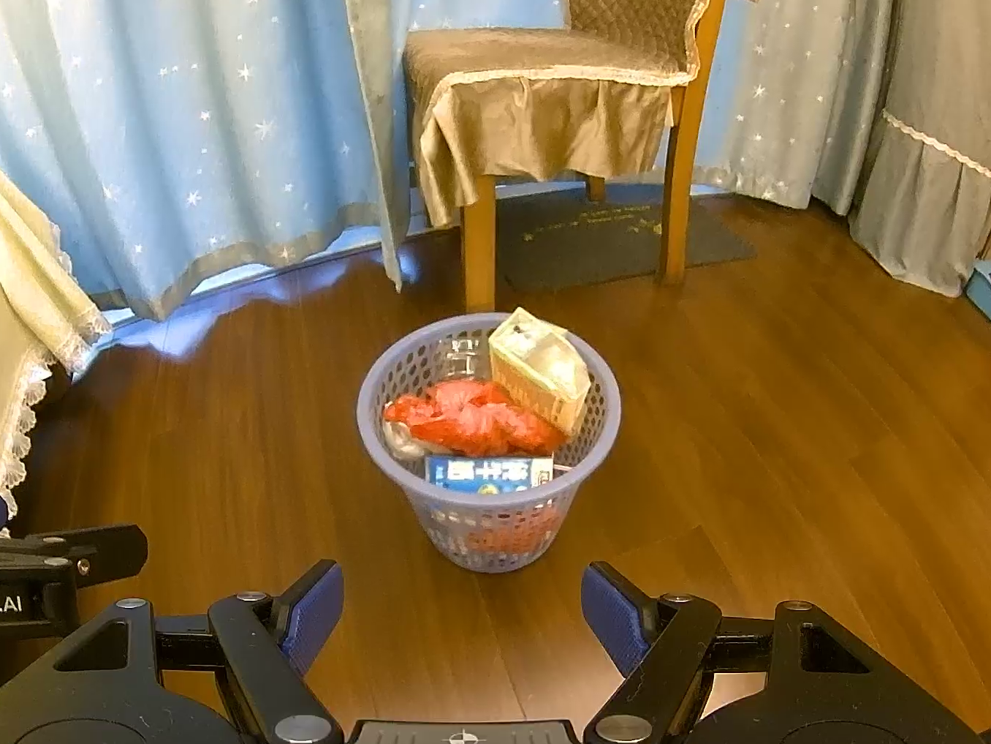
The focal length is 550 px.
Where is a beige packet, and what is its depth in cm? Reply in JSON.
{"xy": [538, 369], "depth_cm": 46.7}
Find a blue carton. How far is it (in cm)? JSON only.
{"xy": [490, 475], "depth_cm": 50.9}
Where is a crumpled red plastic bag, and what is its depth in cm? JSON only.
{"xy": [479, 417], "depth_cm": 47.9}
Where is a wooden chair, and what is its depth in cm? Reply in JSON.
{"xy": [552, 95], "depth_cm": 60.3}
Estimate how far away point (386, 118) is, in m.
0.68
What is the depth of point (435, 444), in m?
0.49
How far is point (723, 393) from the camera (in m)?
0.76
